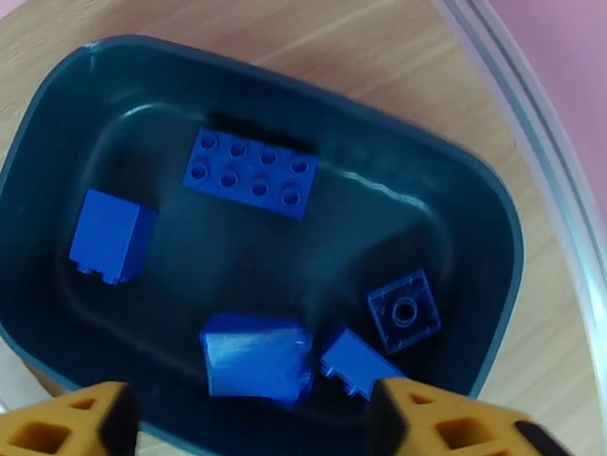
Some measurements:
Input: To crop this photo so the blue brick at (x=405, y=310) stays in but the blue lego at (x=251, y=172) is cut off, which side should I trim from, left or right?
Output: Left.
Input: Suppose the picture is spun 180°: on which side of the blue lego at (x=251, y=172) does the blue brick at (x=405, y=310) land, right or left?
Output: Left.
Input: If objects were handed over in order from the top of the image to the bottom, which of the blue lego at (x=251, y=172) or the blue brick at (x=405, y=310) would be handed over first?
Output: The blue lego.
